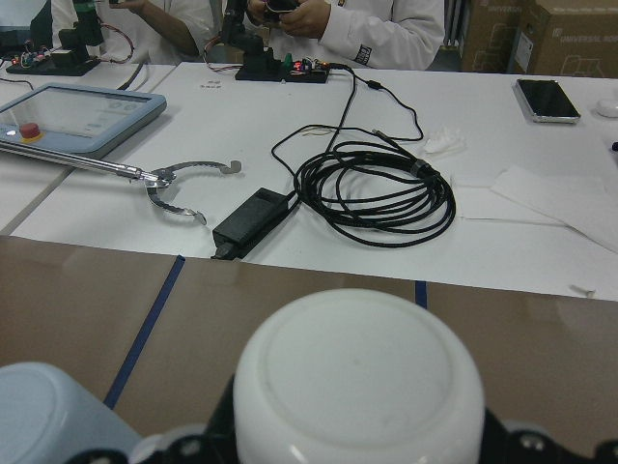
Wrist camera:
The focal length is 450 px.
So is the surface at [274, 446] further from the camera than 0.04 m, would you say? Yes
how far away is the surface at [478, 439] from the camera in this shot 0.110 m
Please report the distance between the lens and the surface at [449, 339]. 0.126 m
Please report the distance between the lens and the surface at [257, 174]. 0.704 m
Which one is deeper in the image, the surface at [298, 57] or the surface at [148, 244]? The surface at [298, 57]
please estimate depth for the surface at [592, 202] 0.623 m
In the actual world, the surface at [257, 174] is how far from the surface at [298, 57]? 0.608 m
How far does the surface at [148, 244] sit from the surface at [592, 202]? 0.609 m
